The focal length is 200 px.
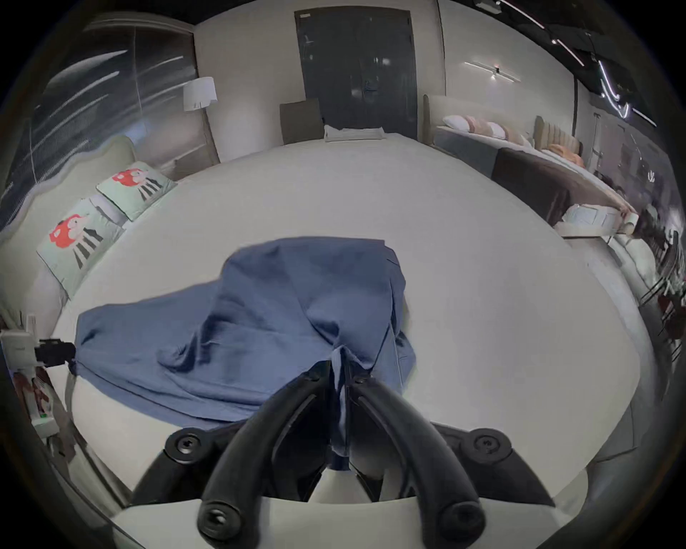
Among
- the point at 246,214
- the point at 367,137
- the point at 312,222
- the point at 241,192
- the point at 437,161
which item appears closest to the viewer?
the point at 312,222

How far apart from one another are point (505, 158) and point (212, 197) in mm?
1832

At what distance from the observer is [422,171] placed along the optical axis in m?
0.45

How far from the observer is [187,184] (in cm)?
81.7

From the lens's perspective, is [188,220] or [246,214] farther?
[188,220]

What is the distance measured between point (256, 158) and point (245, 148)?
192.3 cm

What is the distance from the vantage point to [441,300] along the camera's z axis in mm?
183

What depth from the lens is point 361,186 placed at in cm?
38.9

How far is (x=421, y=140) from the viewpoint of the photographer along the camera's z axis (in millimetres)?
2362

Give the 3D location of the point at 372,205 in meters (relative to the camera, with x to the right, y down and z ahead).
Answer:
(0.048, -0.116, 0.322)

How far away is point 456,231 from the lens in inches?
10.16

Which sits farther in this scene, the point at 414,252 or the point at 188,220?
the point at 188,220

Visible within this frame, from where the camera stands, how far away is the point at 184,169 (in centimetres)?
158.8

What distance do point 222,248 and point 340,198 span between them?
0.719ft

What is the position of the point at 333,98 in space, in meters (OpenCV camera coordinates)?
(-0.118, -2.234, 1.923)

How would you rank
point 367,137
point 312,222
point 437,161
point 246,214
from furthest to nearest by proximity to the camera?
point 367,137 → point 437,161 → point 246,214 → point 312,222

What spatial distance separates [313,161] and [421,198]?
16.92 inches

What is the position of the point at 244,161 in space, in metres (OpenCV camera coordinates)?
(-0.512, -0.595, 0.872)

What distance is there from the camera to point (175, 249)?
0.31 meters

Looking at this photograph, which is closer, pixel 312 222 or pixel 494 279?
pixel 494 279

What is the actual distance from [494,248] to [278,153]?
3.248ft

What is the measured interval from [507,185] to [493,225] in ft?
4.70

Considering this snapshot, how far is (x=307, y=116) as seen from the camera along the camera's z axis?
144.5cm
